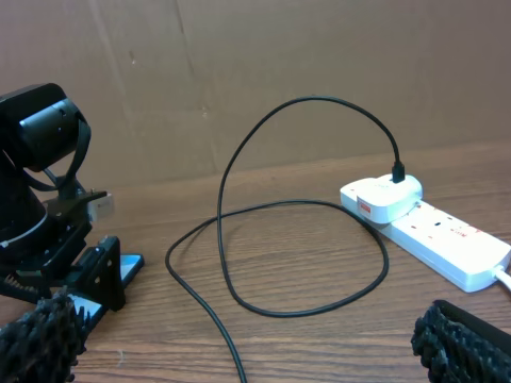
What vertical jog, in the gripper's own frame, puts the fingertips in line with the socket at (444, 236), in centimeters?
11.2 down
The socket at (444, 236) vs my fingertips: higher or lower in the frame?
higher
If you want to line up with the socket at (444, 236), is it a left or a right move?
right
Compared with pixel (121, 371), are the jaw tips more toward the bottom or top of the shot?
top
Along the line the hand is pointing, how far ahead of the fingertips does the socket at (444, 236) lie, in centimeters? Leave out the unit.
21.9
